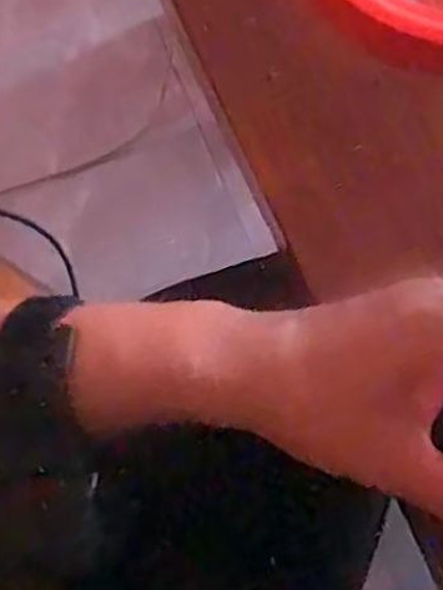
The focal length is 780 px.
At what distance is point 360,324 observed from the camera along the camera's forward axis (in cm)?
28.3

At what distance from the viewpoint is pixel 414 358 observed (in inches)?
10.65

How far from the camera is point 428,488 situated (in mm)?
279

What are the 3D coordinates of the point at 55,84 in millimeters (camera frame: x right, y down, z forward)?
(-256, -329, 1214)

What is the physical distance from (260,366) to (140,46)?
3.201ft

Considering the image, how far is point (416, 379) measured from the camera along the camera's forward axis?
27.2cm

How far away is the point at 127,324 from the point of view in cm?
30.8

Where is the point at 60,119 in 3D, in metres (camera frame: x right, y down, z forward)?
(-0.237, -0.264, 1.168)

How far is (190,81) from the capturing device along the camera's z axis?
1.086 metres

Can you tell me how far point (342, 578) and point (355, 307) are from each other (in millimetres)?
300

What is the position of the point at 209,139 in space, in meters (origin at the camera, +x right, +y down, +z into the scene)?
(-0.017, -0.223, 1.102)

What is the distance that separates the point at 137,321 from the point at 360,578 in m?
0.306

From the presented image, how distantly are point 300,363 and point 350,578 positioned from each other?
299 mm

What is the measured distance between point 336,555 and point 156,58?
816 mm

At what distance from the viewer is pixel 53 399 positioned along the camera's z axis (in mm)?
306

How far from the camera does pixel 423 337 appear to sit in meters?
0.269

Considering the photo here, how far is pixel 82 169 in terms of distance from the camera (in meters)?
1.112
